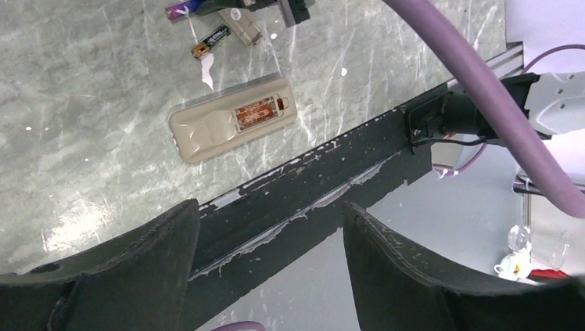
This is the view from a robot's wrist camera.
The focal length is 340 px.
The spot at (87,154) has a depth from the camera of 11 inches.
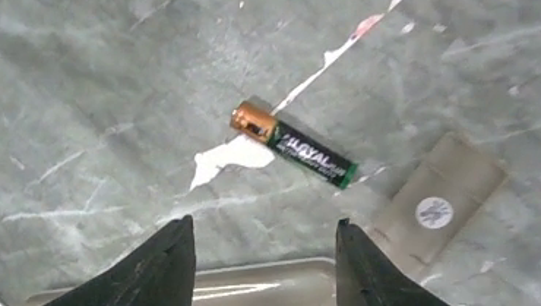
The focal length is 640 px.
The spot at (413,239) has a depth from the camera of 8 inches.
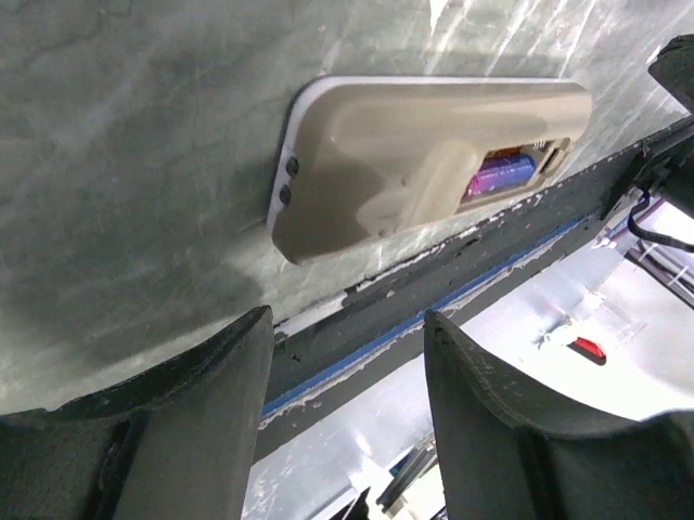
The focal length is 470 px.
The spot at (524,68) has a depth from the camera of 6 inches.
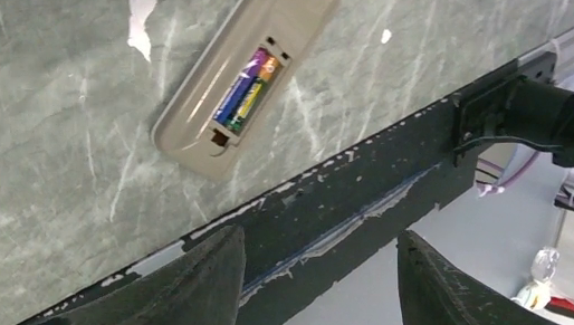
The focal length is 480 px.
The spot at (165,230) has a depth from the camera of 11 inches.
